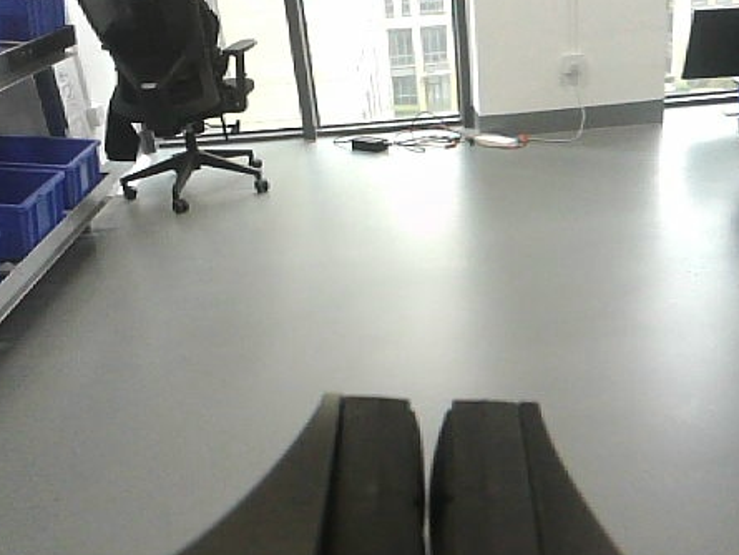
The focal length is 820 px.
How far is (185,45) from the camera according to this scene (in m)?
3.232

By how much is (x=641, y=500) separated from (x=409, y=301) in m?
1.005

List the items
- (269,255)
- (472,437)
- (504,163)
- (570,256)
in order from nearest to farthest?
(472,437), (570,256), (269,255), (504,163)

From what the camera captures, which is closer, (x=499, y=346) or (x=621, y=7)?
(x=499, y=346)

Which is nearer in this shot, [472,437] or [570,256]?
[472,437]

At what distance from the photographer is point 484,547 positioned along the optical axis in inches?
3.46

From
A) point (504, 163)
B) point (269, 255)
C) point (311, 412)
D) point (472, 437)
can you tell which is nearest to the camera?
point (472, 437)

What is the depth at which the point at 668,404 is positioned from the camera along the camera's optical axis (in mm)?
1781

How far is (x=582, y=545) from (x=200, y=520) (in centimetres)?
159.7

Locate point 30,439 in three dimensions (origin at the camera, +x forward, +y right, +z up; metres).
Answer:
(1.921, -0.764, -0.367)

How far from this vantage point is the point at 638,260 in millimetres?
2485

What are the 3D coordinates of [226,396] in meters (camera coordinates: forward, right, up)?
(2.000, -0.341, -0.285)

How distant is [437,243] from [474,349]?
73.7cm

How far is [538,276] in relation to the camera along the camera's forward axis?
2443 millimetres

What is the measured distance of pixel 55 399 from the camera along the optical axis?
2.073m

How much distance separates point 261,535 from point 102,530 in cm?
165.5

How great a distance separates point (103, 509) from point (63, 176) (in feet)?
4.378

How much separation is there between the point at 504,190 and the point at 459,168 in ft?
1.197

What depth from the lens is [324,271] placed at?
104.16 inches

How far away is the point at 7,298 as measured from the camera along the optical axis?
224.6 cm

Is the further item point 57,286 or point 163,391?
point 57,286

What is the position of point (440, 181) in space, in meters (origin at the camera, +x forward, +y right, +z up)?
(3.353, 0.293, 0.391)

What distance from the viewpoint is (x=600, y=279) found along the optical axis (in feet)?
7.795
